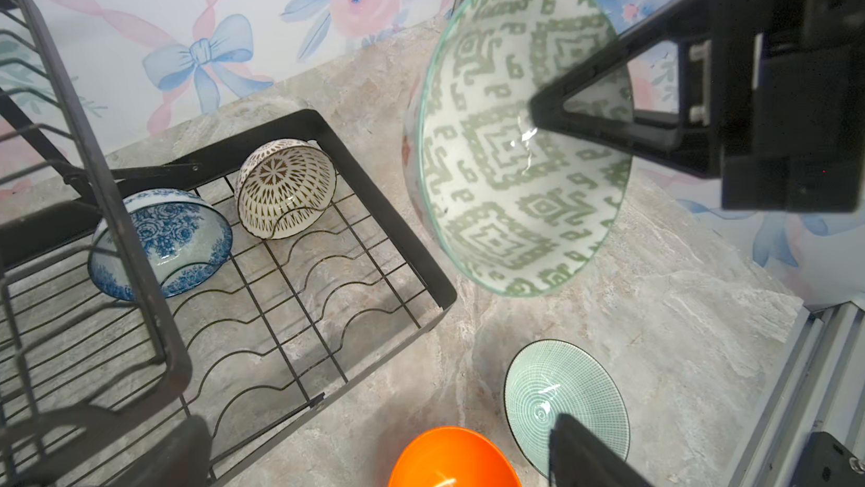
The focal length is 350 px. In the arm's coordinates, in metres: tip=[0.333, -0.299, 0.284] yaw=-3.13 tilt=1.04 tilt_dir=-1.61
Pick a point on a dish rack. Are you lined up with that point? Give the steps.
Dish rack: pixel (296, 324)
Going straight down, the gripper lands at: (349, 461)
Error right in the picture ≈ -0.061 m
Error up in the picture ≈ 0.117 m
Picture right, in the arm's axes = (cos(yaw), sin(yaw)) = (cos(-3.13), sin(-3.13)) = (-1.000, -0.012)
Picture up, in the arm's axes = (-sin(yaw), cos(yaw)) = (0.012, -1.000)
Move = error right * picture right + error up * picture up = -0.061 * (-1.000, -0.012) + 0.117 * (0.012, -1.000) = (0.062, -0.116) m
Goal = tip + move = (0.333, -0.299) + (0.062, -0.116) = (0.395, -0.415) m
Length of the move = sqrt(0.062^2 + (-0.116)^2) = 0.132 m
Lined up (within 0.02 m)? 0.132 >= 0.02, so no
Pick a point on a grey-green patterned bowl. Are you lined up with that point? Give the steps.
Grey-green patterned bowl: pixel (557, 381)
Going straight down, the gripper lands at: (349, 461)
Error right in the picture ≈ 0.207 m
Error up in the picture ≈ 0.062 m
Picture right, in the arm's axes = (cos(yaw), sin(yaw)) = (cos(-3.13), sin(-3.13)) = (-1.000, -0.012)
Picture up, in the arm's axes = (-sin(yaw), cos(yaw)) = (0.012, -1.000)
Move = error right * picture right + error up * picture up = 0.207 * (-1.000, -0.012) + 0.062 * (0.012, -1.000) = (-0.206, -0.064) m
Goal = tip + move = (0.333, -0.299) + (-0.206, -0.064) = (0.127, -0.363) m
Length of the move = sqrt((-0.206)^2 + (-0.064)^2) = 0.216 m
Lined up (within 0.02 m)? 0.216 >= 0.02, so no
